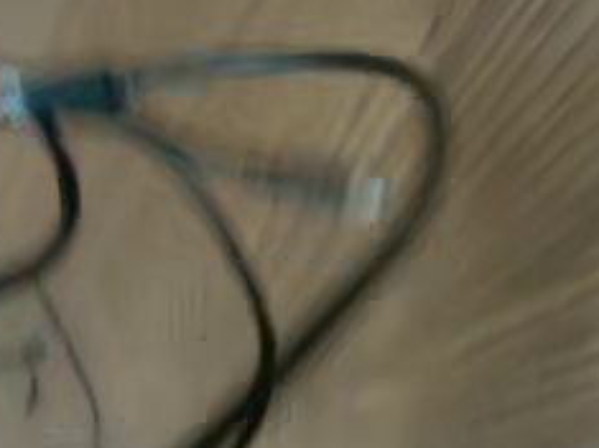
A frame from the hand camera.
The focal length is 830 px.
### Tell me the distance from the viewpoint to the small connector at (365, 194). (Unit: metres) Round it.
about 0.41 m

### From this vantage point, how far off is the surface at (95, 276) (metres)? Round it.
about 0.76 m

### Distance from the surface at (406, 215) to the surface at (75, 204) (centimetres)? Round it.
about 45 cm

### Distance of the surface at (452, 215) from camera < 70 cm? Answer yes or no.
yes

